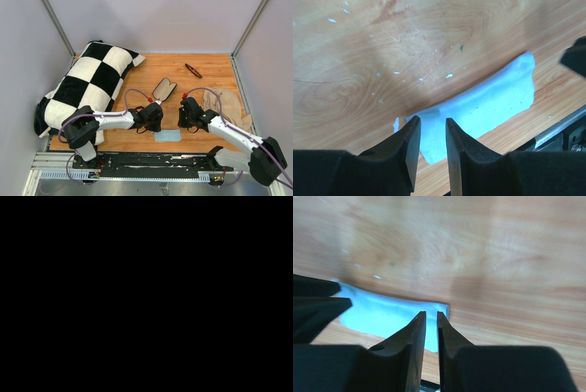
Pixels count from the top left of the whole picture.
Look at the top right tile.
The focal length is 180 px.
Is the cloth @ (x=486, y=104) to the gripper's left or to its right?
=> right
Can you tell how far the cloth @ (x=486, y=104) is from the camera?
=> 7.2 inches
